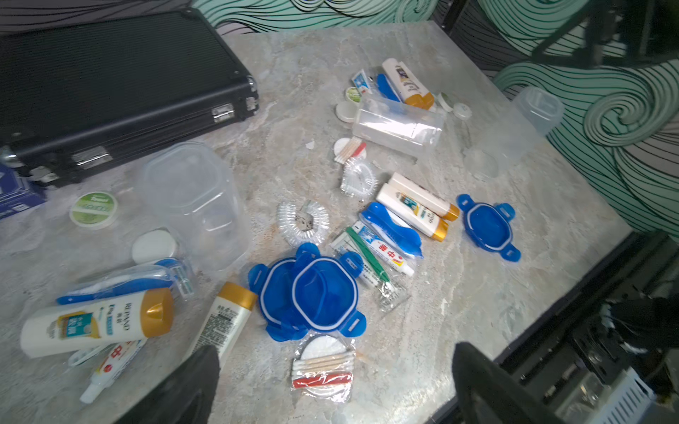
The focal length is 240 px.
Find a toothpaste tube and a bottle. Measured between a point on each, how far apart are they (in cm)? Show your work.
Toothpaste tube: pixel (376, 243), depth ≈ 34.9 cm
Bottle: pixel (62, 329), depth ≈ 21.6 cm
Offset across the image ≈ 31.4 cm
Depth offset = 34.9 - 21.6 = 13.3 cm
Distance = √(offset across the image² + depth offset²) = √(31.4² + 13.3²) = 34.1 cm
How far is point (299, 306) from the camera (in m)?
0.285
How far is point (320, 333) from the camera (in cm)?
29.0
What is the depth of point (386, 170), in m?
0.423
